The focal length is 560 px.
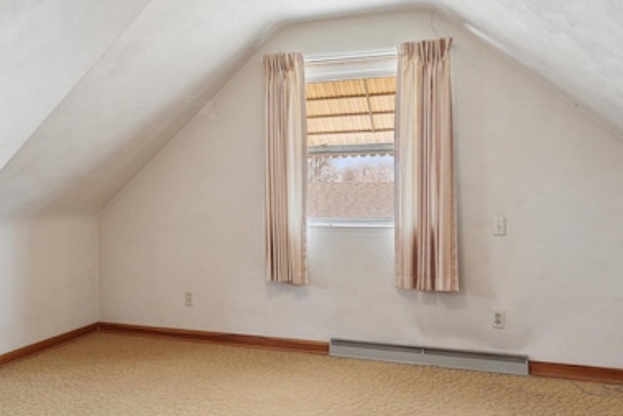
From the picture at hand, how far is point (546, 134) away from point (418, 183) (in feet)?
2.89

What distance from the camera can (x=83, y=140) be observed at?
374cm

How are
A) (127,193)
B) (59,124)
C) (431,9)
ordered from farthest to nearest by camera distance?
(127,193) → (431,9) → (59,124)

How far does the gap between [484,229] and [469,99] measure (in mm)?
912

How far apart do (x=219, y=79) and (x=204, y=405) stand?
252 cm

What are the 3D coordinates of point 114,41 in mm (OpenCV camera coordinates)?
(-1128, -944, 3140)

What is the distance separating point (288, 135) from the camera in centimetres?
427

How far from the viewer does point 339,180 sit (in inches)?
173

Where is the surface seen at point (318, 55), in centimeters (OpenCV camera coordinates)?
(4, -116, 432)

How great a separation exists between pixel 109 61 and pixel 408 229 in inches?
89.6

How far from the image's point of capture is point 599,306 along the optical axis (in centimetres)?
376

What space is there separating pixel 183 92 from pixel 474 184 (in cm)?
221

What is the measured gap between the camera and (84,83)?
3.25 meters

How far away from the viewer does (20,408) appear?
120 inches

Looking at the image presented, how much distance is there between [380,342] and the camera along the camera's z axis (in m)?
4.17

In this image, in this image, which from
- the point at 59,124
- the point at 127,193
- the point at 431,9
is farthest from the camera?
the point at 127,193

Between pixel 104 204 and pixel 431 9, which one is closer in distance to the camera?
pixel 431 9

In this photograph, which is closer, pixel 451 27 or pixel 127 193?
pixel 451 27

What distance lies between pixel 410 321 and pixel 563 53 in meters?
2.05

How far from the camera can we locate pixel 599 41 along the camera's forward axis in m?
2.52

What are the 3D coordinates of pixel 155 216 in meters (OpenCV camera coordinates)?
(-1.35, 0.07, 4.72)

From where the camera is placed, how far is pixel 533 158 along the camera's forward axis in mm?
3909
